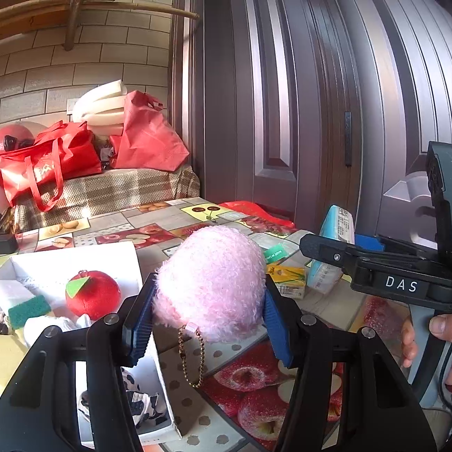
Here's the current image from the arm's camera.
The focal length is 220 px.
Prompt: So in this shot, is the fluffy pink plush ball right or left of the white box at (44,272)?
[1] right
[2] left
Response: 1

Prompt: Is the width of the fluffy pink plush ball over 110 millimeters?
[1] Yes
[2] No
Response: 2

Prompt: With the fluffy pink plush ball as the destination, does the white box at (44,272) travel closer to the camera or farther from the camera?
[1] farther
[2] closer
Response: 2

